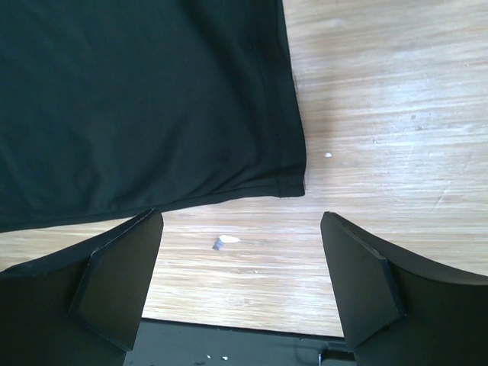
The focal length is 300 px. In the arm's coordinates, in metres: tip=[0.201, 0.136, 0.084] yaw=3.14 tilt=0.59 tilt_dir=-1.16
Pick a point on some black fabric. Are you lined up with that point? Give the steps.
Black fabric: pixel (139, 104)
Spot straight below the gripper: (267, 176)
Gap right in the picture: about -0.097 m
Gap up in the picture: about 0.048 m
Picture right, in the arm's axes = (cos(yaw), sin(yaw)) = (cos(3.14), sin(3.14)) = (-1.000, 0.002)
Picture up, in the arm's axes = (-sin(yaw), cos(yaw)) = (-0.002, -1.000)
Move = gap right * picture right + gap up * picture up = -0.097 * (-1.000, 0.002) + 0.048 * (-0.002, -1.000) = (0.097, -0.048) m
New position = tip + move = (0.201, 0.136) + (0.097, -0.048) = (0.298, 0.088) m
Length of the move = sqrt(0.097^2 + (-0.048)^2) = 0.108 m
Lined up (within 0.02 m)? 0.108 >= 0.02, so no
